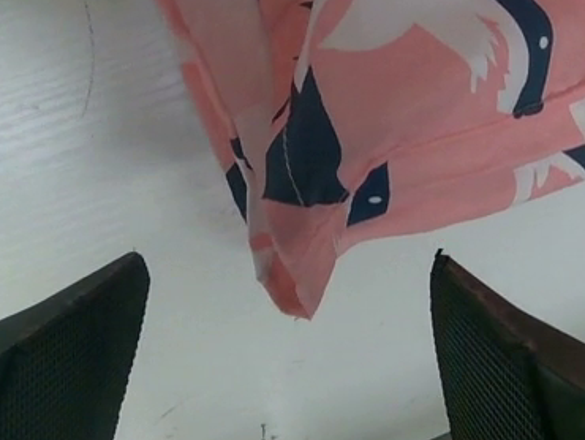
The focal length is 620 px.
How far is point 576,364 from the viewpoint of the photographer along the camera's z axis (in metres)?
0.08

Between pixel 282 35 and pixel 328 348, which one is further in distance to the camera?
pixel 328 348

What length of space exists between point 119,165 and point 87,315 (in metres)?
0.10

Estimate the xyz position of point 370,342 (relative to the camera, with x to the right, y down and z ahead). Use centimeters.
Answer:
(3.9, 6.1, 31.4)

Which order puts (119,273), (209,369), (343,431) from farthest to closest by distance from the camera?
(343,431) → (209,369) → (119,273)

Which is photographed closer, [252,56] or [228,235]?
[252,56]

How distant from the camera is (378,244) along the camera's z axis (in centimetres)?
26.9

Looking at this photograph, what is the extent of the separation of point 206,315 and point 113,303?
0.461 ft

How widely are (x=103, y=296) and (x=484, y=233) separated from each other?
0.21m

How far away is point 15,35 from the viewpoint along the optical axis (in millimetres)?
171

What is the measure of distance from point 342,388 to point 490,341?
243 millimetres

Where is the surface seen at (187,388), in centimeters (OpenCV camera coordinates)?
(-4.8, 7.7, 29.1)

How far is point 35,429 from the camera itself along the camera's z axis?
0.306ft

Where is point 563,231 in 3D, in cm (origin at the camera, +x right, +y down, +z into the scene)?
(13.6, 0.6, 30.7)

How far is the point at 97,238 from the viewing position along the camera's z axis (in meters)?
0.22

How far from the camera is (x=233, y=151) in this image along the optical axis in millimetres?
213

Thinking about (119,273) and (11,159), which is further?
(11,159)

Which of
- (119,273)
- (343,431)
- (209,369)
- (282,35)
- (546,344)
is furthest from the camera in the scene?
(343,431)

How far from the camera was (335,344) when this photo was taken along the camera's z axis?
0.31m

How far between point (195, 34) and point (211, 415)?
19.6 centimetres

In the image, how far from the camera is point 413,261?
0.28 meters

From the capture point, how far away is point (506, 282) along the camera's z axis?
12.53 inches

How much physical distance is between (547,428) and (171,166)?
0.16 m
